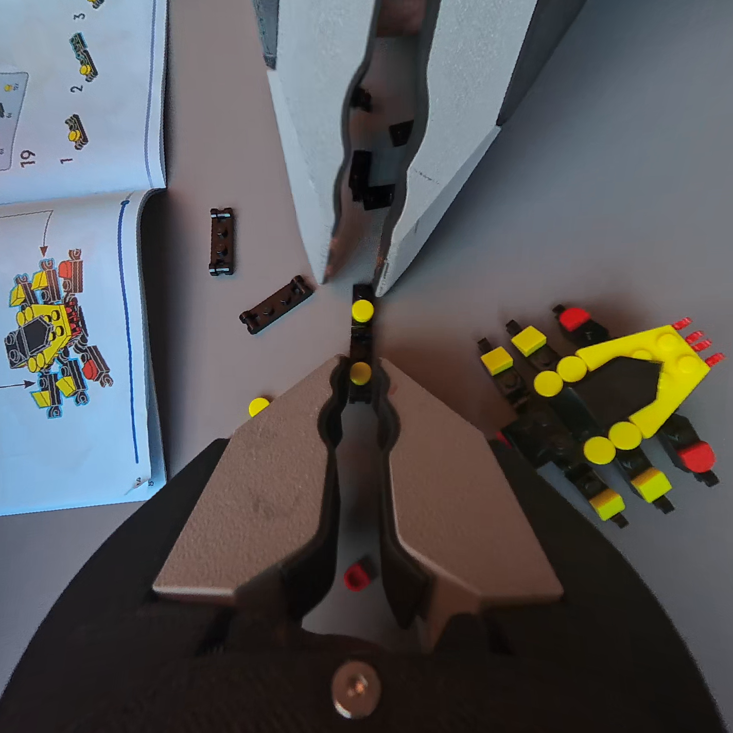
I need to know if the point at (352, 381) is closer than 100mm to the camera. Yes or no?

No.

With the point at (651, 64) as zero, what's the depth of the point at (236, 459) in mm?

I'd say -104mm.

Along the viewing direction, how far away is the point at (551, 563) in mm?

About 66mm from the camera.

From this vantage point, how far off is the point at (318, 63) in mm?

Maybe 120mm.

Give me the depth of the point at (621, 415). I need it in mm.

I'd estimate 119mm.

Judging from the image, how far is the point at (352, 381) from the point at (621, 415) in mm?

~84mm

